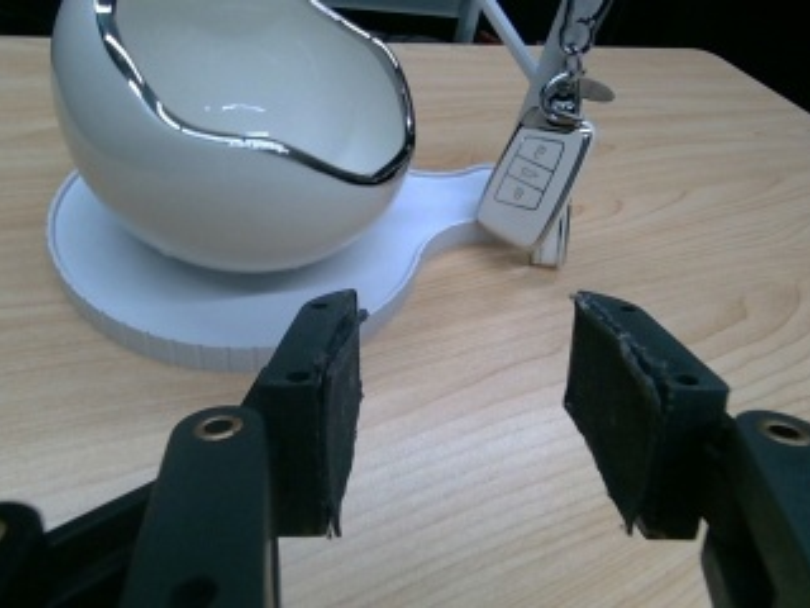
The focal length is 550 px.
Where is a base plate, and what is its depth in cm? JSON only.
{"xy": [198, 317], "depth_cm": 21.7}
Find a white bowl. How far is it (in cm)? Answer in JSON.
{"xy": [236, 105], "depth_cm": 25.5}
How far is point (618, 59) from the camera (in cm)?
55.3
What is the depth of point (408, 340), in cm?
24.7
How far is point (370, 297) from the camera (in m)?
0.24
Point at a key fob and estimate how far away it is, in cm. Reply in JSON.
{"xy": [525, 196], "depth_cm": 26.5}
